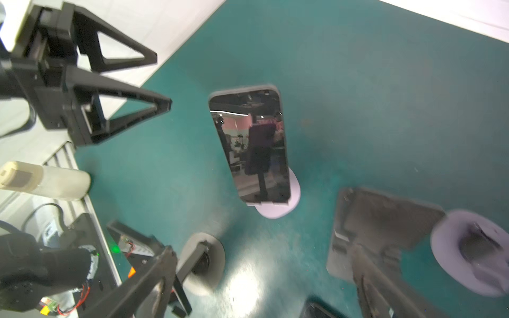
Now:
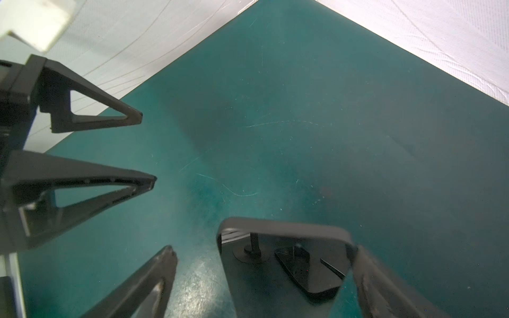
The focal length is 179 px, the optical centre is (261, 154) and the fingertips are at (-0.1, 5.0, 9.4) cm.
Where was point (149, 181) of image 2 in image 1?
[165, 101]
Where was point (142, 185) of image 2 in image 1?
[161, 105]
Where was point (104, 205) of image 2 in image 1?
[136, 119]
